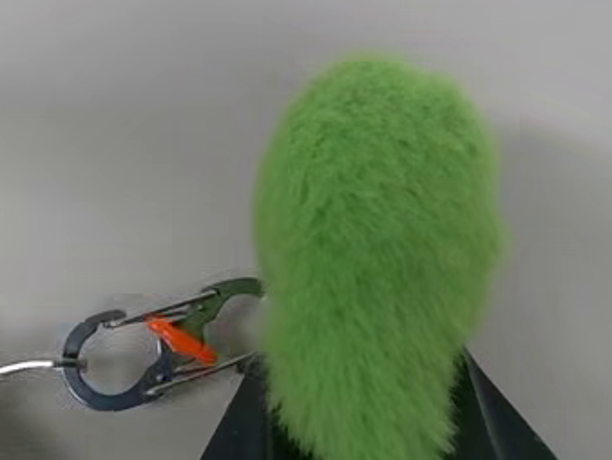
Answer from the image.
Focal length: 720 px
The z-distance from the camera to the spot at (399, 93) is 8cm.
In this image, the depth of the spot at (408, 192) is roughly 7cm.
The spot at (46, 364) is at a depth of 10cm.
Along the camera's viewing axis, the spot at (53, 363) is 10cm out.
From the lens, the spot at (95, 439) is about 10cm away.
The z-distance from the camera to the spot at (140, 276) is 11cm.
